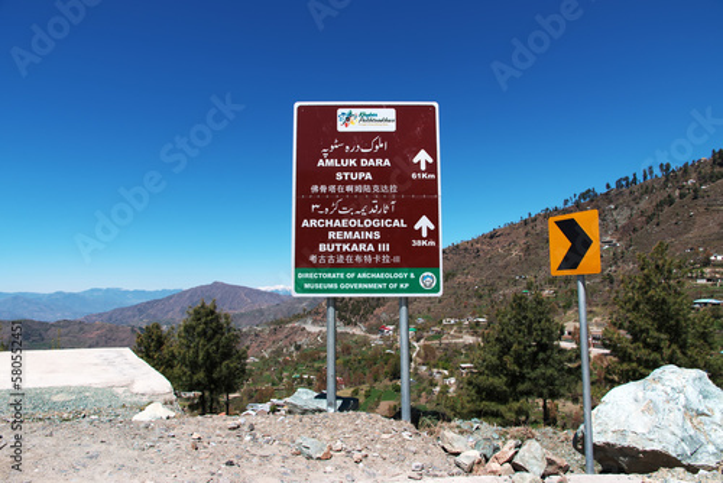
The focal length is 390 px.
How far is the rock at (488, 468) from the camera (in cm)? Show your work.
Opposite edges: (474, 468), (501, 468)
Actual size ≈ 32.0 cm
Size in pixels = 501 − 474 = 27 px
Distance = focal length × actual size / size in pixels = 390 × 32.0 / 27 = 462.2 cm
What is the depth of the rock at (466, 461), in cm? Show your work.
Opposite edges: (459, 468), (478, 451)
Actual size ≈ 31.4 cm
Size in pixels = √((478 − 459)² + (468 − 451)²) = 25 px
Distance = focal length × actual size / size in pixels = 390 × 31.4 / 25 = 489.8 cm
